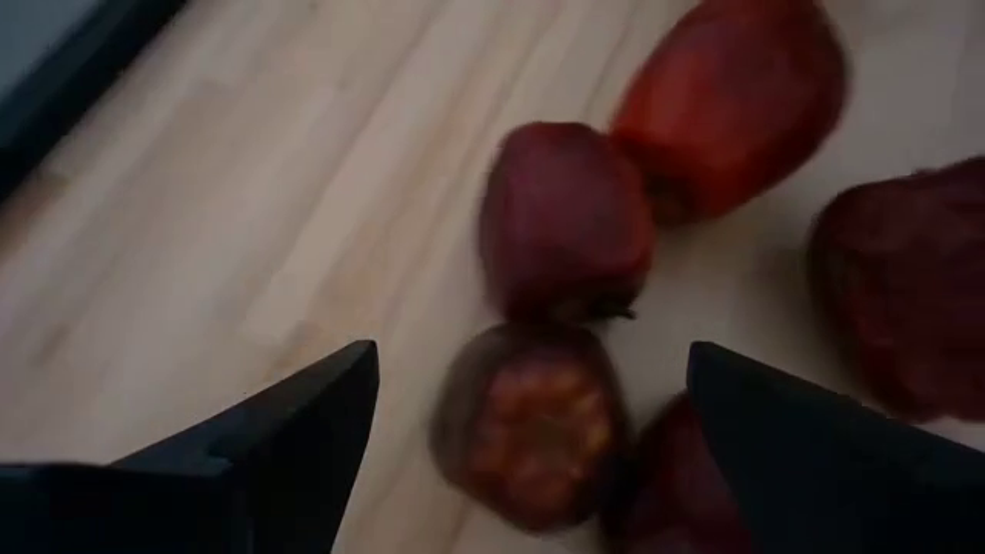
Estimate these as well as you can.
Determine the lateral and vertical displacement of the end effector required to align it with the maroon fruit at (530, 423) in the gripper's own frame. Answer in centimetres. 0.1 to the left / 2.3 down
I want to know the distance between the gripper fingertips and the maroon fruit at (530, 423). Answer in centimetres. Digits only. 2.7
